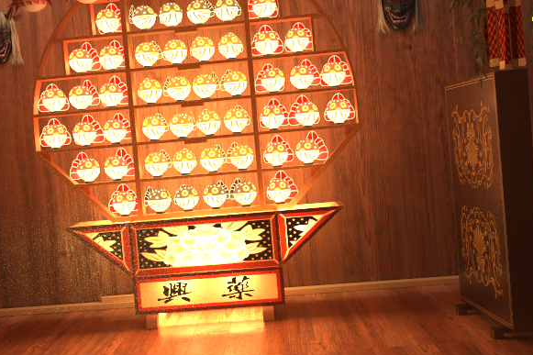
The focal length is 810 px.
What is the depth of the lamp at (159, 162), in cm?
489.5
